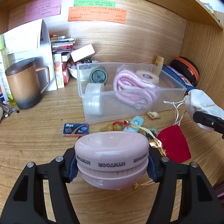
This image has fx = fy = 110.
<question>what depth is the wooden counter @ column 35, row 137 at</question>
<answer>162 millimetres</answer>
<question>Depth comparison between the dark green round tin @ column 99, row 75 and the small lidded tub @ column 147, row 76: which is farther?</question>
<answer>the small lidded tub</answer>
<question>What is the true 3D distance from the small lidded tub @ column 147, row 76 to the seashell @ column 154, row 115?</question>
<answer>106 millimetres</answer>
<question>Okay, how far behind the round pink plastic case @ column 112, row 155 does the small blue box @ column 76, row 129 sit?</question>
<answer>127 millimetres</answer>
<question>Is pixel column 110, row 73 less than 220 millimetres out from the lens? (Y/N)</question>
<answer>N</answer>
